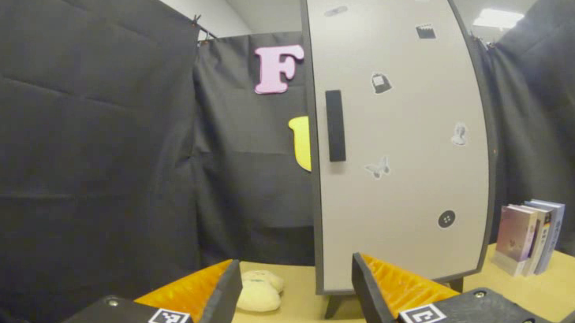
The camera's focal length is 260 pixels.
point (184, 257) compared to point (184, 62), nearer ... point (184, 257)
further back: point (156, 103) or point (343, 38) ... point (156, 103)
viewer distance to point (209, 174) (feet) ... 4
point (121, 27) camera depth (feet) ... 3
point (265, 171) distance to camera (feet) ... 4
